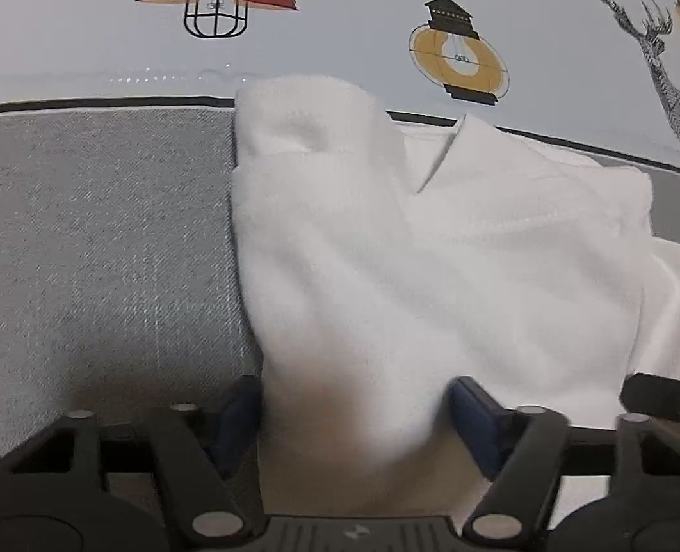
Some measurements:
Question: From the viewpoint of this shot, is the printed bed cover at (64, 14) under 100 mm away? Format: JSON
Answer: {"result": false}

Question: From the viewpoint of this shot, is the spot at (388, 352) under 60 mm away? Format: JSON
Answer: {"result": false}

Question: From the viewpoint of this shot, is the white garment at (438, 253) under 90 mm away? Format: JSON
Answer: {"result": false}

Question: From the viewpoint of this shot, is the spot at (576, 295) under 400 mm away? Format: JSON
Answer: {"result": true}

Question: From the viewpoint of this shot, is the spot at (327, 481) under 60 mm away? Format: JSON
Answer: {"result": false}

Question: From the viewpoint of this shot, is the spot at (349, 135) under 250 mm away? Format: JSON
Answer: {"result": true}

